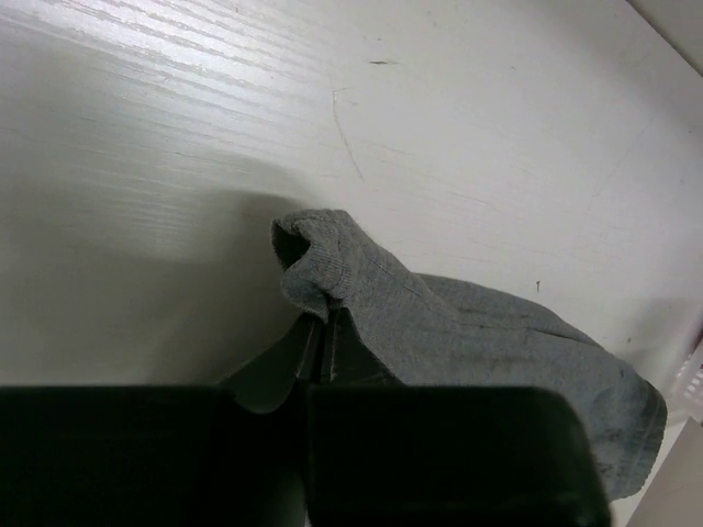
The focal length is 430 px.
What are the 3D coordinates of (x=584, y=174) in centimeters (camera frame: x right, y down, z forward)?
(15.5, -6.0, 27.4)

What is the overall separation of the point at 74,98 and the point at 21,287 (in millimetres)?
62

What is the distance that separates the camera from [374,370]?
0.290 feet

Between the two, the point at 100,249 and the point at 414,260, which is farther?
the point at 414,260

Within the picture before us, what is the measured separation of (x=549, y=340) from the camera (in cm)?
31.3

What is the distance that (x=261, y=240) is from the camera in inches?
6.89

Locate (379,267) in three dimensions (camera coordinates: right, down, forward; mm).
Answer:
(17, 0, 201)

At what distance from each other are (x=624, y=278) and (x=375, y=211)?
0.281 meters

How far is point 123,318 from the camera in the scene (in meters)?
0.158

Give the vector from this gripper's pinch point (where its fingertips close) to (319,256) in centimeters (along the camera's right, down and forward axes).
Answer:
(-0.3, -2.1, 0.3)

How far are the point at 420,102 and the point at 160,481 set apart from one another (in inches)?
7.33

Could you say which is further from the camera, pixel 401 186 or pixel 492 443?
pixel 401 186

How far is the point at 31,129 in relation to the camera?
0.403 feet

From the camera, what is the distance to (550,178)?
25.7cm

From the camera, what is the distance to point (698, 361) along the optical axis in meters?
0.541

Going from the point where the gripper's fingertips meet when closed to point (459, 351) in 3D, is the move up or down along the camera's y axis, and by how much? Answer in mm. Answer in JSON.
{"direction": "down", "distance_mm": 34}

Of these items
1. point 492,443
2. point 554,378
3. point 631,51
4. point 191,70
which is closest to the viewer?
point 492,443

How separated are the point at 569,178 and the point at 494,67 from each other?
103mm

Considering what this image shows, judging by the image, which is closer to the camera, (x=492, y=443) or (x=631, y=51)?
(x=492, y=443)

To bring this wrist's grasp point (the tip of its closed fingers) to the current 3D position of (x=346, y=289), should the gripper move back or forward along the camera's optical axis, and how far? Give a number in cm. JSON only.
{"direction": "forward", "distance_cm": 2.5}

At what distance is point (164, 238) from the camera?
0.507 ft

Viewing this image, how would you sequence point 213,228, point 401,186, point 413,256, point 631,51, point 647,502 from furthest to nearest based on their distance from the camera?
point 647,502
point 631,51
point 413,256
point 401,186
point 213,228

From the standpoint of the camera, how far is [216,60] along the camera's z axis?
141 millimetres

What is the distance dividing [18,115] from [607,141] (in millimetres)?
305

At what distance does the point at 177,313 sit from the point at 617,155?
289 millimetres

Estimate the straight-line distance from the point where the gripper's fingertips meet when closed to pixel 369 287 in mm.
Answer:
54

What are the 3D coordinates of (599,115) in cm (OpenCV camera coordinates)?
(15.5, -9.2, 25.8)
